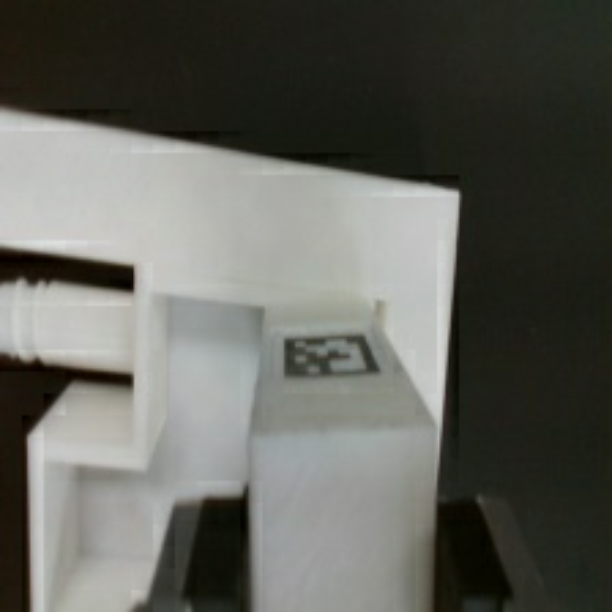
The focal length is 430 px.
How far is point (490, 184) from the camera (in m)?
0.156
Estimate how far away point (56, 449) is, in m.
0.128
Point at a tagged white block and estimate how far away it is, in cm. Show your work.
Pixel: (342, 438)
Endpoints: (252, 457), (435, 457)
Span in pixels = 435 - 252 = 183 px
True span ≈ 2.9 cm
Distance from the camera = focal length * true span / span in pixels = 430 * 2.9 / 183 = 6.8 cm
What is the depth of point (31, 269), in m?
0.147
